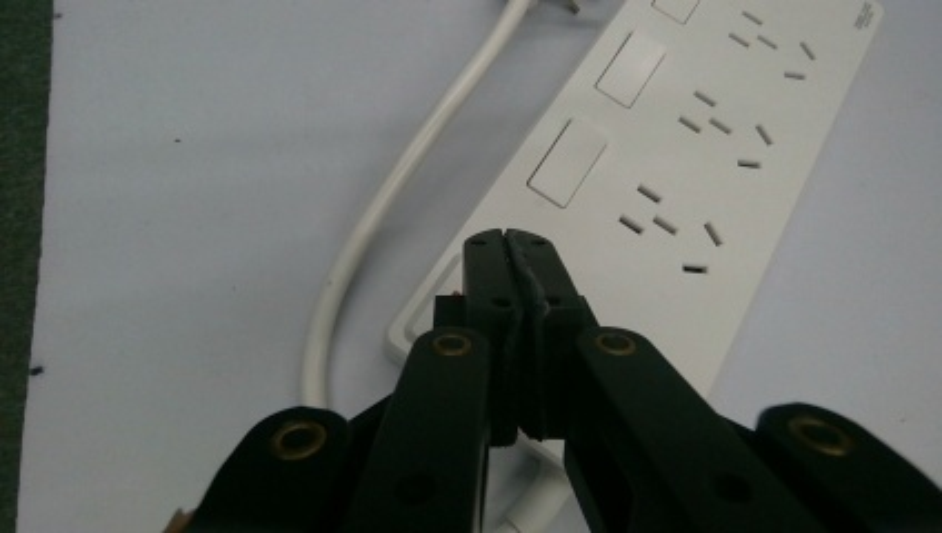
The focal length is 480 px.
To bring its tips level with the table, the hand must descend 5.1 cm.
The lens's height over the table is 15.7 cm.
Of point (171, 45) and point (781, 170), point (781, 170) is higher.
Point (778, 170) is 2.5 cm above the table.
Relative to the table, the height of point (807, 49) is 2.5 cm.
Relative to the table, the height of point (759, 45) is 2.5 cm.
